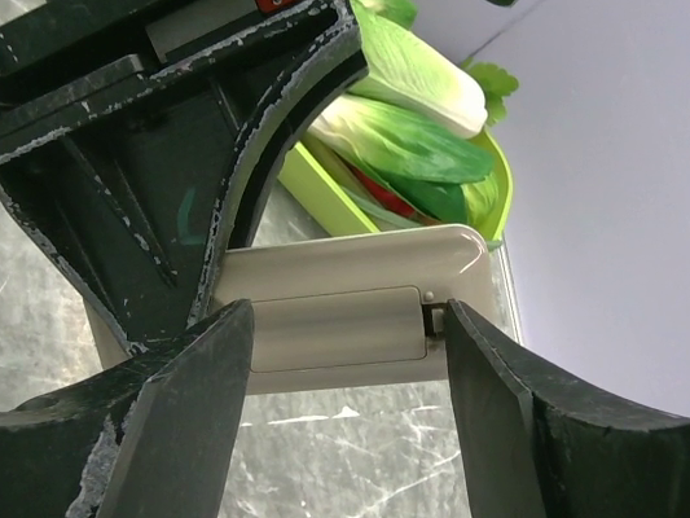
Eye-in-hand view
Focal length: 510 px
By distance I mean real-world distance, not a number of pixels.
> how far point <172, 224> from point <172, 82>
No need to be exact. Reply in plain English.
The distance is about 4 centimetres.
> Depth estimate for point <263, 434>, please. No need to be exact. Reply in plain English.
It's about 44 centimetres away.
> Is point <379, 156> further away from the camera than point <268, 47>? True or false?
True.
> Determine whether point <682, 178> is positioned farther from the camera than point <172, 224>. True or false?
True.
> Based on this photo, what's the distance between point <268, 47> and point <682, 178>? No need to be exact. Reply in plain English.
Close to 60 centimetres.
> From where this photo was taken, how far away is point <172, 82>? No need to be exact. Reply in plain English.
Its depth is about 12 centimetres.
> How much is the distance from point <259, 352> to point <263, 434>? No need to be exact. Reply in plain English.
It comes to 31 centimetres.
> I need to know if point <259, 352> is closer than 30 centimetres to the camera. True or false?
True.
